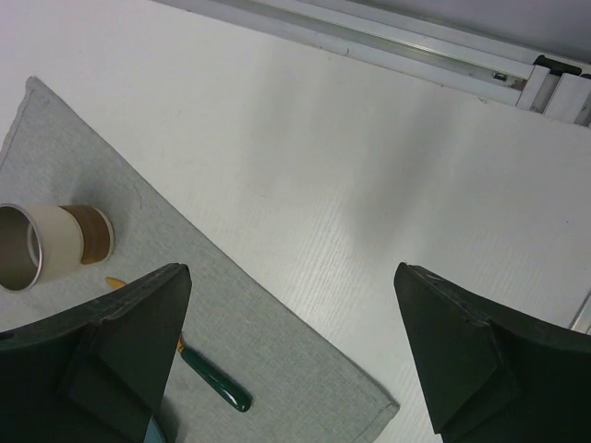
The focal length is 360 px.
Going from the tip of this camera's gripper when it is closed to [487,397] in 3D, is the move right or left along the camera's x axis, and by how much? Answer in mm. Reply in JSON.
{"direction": "right", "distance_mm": 47}

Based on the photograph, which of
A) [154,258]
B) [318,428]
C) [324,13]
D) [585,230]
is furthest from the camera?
[154,258]

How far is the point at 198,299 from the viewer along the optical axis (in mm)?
337

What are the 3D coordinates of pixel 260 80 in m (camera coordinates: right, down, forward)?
(-0.027, -0.117, 0.303)

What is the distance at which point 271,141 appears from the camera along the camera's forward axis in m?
0.304

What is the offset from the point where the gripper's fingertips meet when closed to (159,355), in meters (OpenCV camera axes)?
(-0.042, 0.026, -0.029)

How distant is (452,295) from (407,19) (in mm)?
243

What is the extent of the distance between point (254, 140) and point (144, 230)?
0.142 m

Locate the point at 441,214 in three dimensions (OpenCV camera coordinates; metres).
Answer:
(0.108, -0.004, 0.265)

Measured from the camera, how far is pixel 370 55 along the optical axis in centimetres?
27.7

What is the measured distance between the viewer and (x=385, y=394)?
28.7 cm

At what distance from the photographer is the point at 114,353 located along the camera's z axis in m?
0.090

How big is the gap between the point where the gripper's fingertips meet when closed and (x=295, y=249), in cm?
15.4

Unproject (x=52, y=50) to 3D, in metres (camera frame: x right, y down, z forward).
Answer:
(-0.255, -0.180, 0.379)

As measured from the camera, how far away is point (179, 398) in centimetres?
35.2

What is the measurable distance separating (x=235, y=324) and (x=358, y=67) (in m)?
0.239

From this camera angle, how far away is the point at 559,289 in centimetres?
24.3

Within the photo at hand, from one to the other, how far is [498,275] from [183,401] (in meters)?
0.302

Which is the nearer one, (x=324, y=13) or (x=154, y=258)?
(x=324, y=13)

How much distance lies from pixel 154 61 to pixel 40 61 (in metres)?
0.152

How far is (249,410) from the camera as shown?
12.91 inches

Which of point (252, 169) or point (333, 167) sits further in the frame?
point (252, 169)

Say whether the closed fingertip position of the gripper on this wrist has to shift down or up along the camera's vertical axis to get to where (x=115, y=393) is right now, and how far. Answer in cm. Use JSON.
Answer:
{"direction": "down", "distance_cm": 2.5}

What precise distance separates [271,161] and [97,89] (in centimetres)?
20.4

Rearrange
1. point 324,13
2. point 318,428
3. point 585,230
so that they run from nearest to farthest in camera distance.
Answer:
point 585,230 → point 324,13 → point 318,428

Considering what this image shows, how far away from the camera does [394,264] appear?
0.911ft
